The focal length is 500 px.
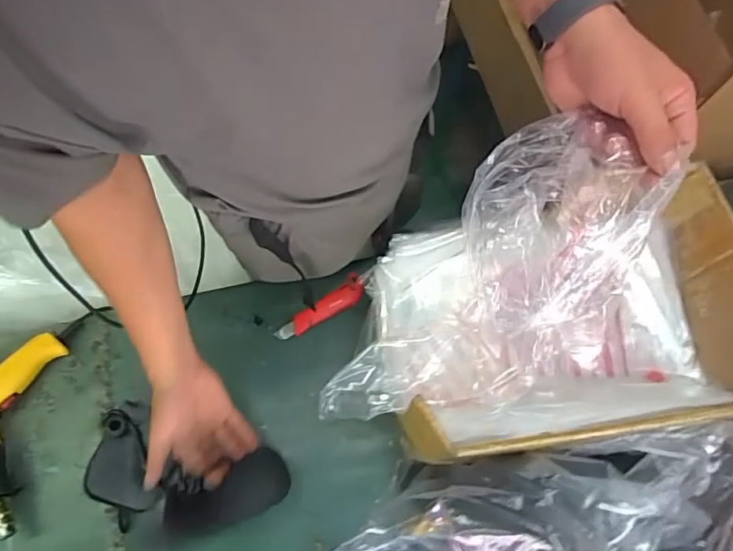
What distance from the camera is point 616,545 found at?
1.455ft

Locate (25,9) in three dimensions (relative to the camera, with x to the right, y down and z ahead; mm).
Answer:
(-131, -102, 187)

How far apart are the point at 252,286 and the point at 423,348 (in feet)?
0.98

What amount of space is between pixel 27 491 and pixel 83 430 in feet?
0.36

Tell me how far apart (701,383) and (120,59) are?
0.78m

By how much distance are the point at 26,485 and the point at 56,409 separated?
113 mm

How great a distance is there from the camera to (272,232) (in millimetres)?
566

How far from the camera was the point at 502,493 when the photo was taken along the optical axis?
47.1 centimetres

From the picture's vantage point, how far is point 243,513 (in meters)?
0.59

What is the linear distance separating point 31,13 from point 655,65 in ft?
1.33

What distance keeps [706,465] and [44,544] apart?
83.4 cm

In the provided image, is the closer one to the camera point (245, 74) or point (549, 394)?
point (245, 74)

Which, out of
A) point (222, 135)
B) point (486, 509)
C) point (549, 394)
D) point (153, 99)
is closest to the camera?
point (153, 99)

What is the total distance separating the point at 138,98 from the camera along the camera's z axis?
24.9cm

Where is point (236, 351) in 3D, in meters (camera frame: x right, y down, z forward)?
(-0.207, 0.120, 0.767)

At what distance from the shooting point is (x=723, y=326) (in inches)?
26.42

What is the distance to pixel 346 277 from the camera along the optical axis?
79.8 cm

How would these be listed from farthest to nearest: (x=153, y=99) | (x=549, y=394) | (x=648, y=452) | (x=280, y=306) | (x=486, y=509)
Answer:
(x=280, y=306), (x=549, y=394), (x=648, y=452), (x=486, y=509), (x=153, y=99)

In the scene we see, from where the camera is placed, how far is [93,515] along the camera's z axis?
2.188 feet

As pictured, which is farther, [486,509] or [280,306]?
[280,306]

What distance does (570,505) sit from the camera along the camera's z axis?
17.67 inches

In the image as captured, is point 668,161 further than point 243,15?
Yes

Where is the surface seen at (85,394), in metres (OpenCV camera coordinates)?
(-0.436, 0.184, 0.726)
